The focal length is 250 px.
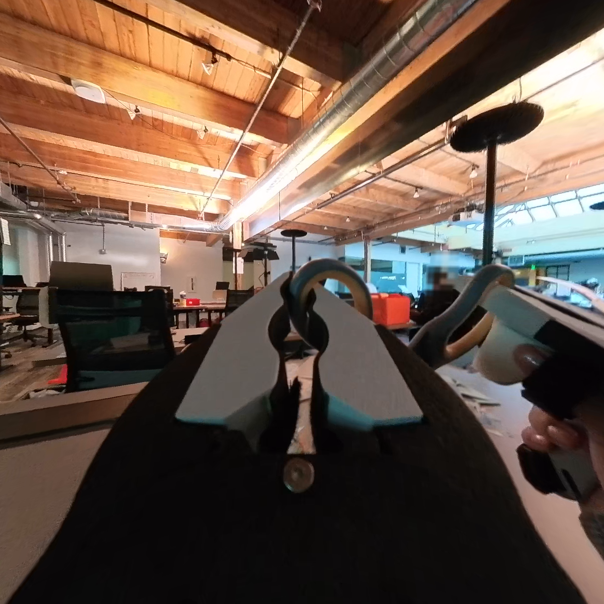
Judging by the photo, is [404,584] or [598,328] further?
[598,328]

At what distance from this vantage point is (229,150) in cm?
438.1

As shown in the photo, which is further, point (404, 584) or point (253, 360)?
point (253, 360)

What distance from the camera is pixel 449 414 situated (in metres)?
0.07

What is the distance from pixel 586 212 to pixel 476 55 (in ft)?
17.58

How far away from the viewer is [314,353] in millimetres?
2132

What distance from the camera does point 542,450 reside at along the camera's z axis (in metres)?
0.17

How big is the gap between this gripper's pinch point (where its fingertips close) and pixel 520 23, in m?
2.64

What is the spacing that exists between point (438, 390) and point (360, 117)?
3377mm

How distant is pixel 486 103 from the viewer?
3.04 meters

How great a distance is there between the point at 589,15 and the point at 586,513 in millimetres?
2460

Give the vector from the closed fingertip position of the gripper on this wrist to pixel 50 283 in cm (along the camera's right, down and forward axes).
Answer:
(-141.4, -8.7, 127.3)

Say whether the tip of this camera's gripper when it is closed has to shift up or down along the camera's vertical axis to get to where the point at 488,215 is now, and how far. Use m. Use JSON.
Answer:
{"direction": "up", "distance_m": 0.469}

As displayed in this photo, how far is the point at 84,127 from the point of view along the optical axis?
347.2cm

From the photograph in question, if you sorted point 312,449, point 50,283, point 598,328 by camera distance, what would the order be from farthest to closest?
point 50,283
point 312,449
point 598,328

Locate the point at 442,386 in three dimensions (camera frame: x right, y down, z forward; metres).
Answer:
(0.040, 0.024, 0.073)

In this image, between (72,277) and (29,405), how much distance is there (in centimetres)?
143.7

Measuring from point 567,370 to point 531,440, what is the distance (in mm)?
66

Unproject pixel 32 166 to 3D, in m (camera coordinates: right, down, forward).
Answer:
(-5.029, -2.531, 4.724)

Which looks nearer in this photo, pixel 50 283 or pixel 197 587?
pixel 197 587

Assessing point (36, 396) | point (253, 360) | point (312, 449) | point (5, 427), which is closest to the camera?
point (253, 360)

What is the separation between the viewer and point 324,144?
3113 mm

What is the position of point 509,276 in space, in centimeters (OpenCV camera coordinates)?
(13.2, -1.6, 16.2)

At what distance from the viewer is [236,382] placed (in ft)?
0.24

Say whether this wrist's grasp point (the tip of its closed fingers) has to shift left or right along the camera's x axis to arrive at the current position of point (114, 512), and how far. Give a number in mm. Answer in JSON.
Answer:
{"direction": "left", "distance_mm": 35}

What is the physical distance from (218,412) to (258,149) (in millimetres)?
5129

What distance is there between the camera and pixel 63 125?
132.64 inches
